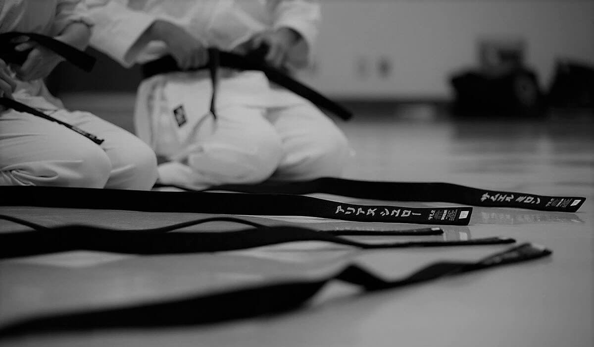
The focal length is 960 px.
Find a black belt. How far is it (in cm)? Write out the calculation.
Location: (412, 192)
Edges: (186, 189), (581, 201)
Size in the image = √((581 − 186)² + (201 − 189)²) = 395 px
True size ≈ 95.0 cm
Distance from the camera = focal length × true size ÷ size in the image = 960 × 95.0 ÷ 395 = 230.9 cm
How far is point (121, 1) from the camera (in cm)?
263.9
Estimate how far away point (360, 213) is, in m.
2.05
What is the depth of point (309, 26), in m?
2.81
